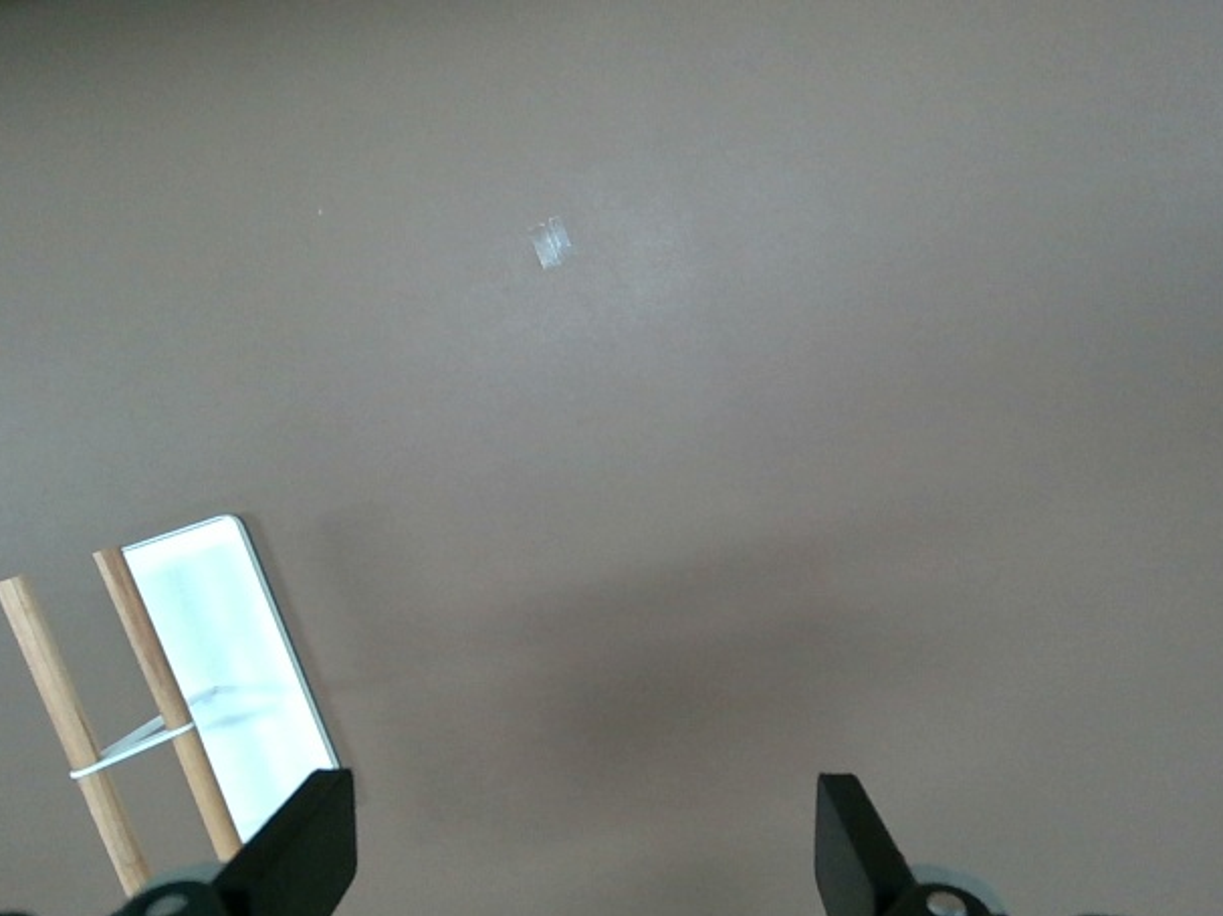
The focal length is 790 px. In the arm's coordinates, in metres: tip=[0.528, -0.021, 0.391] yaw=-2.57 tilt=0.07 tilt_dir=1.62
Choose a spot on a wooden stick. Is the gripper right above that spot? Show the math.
Wooden stick: at (118, 580)
Where the gripper would land: (644, 496)
Gap right in the picture ≈ -0.313 m
Gap up in the picture ≈ -0.028 m
Picture right, in the arm's axes = (cos(yaw), sin(yaw)) = (cos(-2.57), sin(-2.57)) = (-0.841, -0.541)
Picture up, in the arm's axes = (-sin(yaw), cos(yaw)) = (0.541, -0.841)
Move = gap right × picture right + gap up × picture up = -0.313 × (-0.841, -0.541) + (-0.028) × (0.541, -0.841) = (0.248, 0.193) m
New position = tip + move = (0.528, -0.021) + (0.248, 0.193) = (0.776, 0.172) m
Distance to move = √(0.248² + 0.193²) = 0.314 m
Lined up (within 0.02 m)? 0.314 ≥ 0.02, so no
